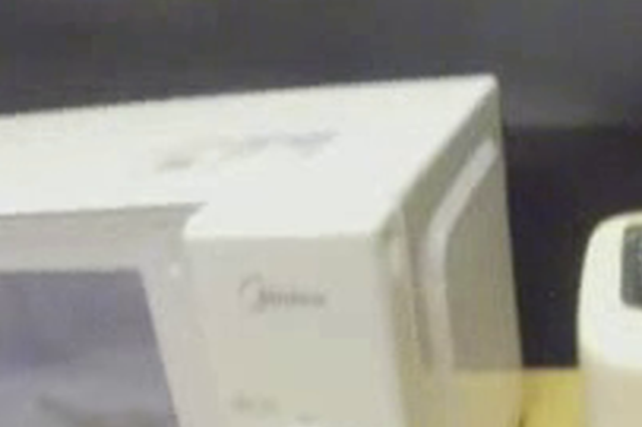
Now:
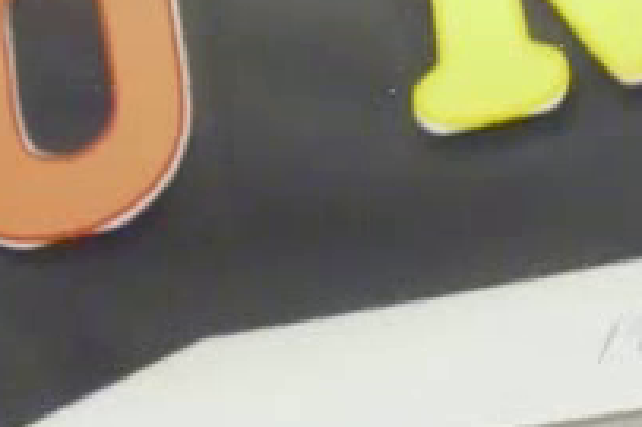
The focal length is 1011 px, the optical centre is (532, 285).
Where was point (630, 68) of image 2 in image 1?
out of view
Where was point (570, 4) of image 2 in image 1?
out of view
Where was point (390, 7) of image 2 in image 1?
out of view
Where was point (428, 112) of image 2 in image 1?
out of view
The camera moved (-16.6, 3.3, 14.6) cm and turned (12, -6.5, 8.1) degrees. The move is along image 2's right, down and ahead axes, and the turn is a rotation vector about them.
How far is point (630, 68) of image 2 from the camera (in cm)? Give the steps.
Match in image 1: out of view, so can't triangulate
Estimated depth ≈ 71.2 cm
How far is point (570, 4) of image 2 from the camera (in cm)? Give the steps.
Match in image 1: out of view, so can't triangulate
Estimated depth ≈ 71.4 cm
